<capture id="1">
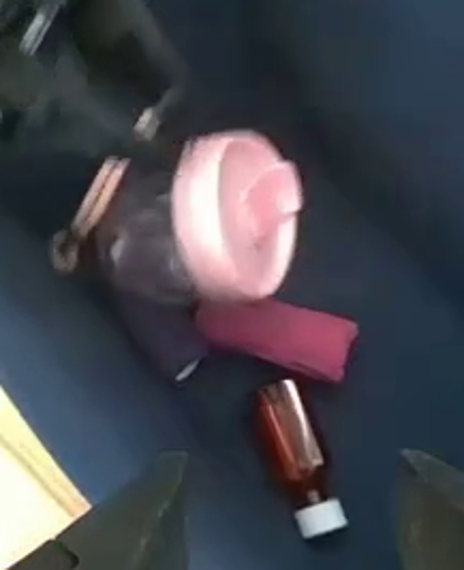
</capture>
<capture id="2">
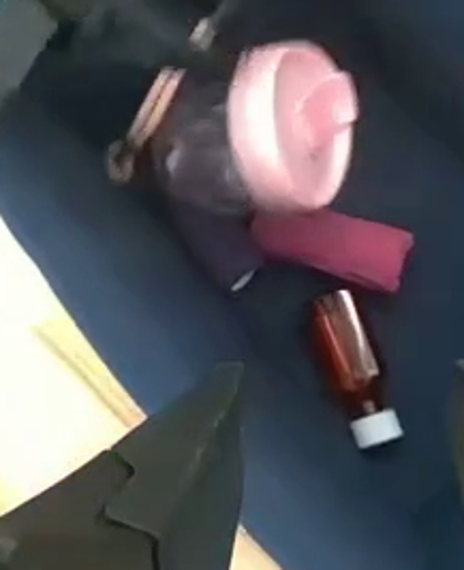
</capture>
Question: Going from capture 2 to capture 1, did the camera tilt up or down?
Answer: up

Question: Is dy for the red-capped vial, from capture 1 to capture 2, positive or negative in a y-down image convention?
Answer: negative

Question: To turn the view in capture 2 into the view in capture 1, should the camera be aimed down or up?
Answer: up

